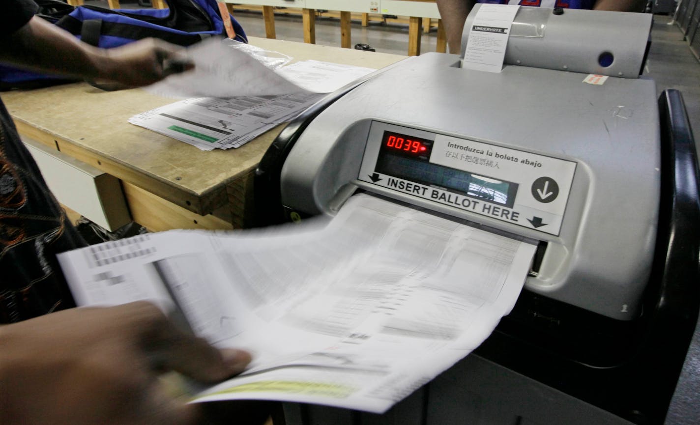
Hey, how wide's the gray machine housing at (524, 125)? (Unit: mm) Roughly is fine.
about 412 mm
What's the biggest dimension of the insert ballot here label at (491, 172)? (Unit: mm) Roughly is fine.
about 222 mm
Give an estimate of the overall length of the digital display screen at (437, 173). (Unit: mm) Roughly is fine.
about 168 mm
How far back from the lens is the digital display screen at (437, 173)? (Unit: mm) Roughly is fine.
about 552 mm
